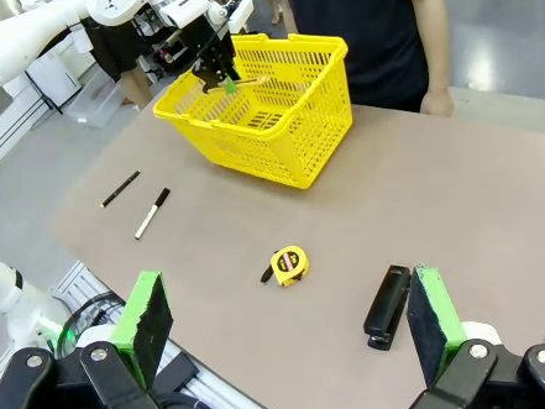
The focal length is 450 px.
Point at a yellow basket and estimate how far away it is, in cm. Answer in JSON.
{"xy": [277, 129], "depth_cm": 68.9}
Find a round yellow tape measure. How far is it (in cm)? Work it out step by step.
Location: (288, 261)
Opposite edges: (280, 283), (298, 247)
Size in pixels = √((298 - 280)² + (283 - 247)²) = 40 px
Actual size ≈ 6.5 cm
Depth = focal length · actual size / size in pixels = 450 · 6.5 / 40 = 73.1 cm
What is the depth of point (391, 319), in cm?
55.4
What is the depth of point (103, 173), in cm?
116.3
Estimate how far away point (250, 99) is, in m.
1.061
